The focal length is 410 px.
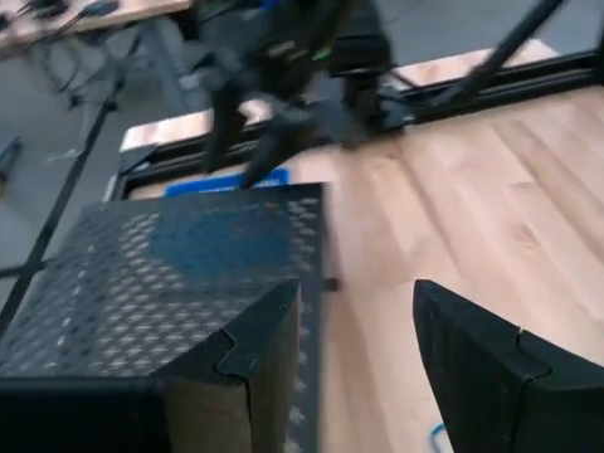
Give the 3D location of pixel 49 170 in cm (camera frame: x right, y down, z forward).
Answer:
(-140.4, -31.2, 233.2)

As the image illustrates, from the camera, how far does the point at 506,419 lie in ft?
0.203

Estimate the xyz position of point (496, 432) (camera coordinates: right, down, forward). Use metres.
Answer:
(0.032, 0.034, 0.065)

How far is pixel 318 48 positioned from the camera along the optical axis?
1.085ft

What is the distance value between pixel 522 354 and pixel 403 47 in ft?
9.167

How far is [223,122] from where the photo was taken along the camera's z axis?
14.03 inches

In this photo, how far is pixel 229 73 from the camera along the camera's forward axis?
0.344 meters

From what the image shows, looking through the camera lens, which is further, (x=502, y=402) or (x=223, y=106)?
(x=223, y=106)

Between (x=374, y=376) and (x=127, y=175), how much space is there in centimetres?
45.5

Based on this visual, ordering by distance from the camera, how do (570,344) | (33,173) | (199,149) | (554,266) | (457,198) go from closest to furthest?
(570,344), (554,266), (457,198), (199,149), (33,173)

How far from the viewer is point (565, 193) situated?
0.453 metres

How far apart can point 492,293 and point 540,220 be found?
0.117 m

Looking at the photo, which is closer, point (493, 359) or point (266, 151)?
point (493, 359)

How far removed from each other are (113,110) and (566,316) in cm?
286.1

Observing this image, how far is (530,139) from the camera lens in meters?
0.530

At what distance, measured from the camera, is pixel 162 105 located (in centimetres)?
261.6

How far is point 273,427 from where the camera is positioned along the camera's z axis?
0.254 ft

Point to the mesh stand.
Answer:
[157, 283]
